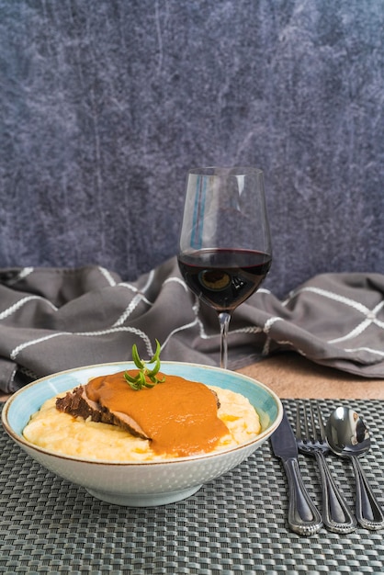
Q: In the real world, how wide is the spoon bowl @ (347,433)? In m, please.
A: 0.035
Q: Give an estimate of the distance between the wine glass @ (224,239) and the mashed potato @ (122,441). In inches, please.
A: 10.6
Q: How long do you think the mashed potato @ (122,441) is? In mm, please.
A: 173
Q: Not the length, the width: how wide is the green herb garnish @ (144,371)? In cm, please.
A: 3.1
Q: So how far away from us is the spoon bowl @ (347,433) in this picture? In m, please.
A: 0.903
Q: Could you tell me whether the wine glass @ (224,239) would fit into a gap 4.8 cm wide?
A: No.
